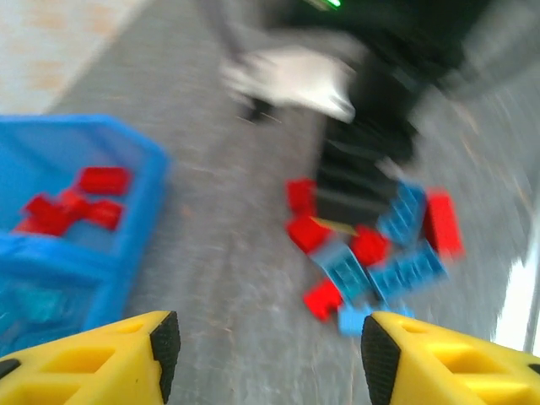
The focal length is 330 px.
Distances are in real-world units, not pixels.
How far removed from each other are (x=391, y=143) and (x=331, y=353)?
0.666ft

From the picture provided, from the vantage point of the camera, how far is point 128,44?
1.986 feet

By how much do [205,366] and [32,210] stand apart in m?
0.303

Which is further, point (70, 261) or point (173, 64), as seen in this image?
point (173, 64)

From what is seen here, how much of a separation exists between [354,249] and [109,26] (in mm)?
610

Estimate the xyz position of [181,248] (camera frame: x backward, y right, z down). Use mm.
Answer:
(-390, -99, 53)

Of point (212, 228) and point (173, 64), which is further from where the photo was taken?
point (173, 64)

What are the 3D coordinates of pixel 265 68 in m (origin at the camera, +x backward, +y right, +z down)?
(-0.212, 0.000, -0.086)

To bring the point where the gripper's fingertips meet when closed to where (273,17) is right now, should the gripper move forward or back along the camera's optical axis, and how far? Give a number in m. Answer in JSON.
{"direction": "forward", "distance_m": 0.047}

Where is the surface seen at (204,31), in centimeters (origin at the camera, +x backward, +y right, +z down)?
(-57.7, -10.7, -30.0)

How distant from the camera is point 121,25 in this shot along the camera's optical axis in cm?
63.7

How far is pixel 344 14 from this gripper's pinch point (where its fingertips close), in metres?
0.130

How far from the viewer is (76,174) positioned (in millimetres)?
471

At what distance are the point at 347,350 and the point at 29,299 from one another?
0.346 metres

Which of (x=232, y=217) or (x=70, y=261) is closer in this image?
(x=70, y=261)

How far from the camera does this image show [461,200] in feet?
1.154

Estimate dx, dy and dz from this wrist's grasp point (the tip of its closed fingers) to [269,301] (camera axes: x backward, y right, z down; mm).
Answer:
(-248, 3, 67)

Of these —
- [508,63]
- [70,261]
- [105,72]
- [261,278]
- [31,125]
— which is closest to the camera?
[70,261]

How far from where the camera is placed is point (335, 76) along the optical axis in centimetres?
21.3

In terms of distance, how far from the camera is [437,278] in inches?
12.64

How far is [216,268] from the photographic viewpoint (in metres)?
0.370

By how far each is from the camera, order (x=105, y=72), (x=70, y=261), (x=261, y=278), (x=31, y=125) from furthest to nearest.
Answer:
(x=105, y=72)
(x=31, y=125)
(x=261, y=278)
(x=70, y=261)

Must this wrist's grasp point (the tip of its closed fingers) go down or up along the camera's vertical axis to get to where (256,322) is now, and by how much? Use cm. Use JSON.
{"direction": "down", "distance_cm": 8.6}

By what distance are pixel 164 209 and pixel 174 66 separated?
27.0cm

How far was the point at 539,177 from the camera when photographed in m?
0.347

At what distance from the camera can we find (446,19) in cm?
15.6

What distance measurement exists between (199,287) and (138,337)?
11.87 inches
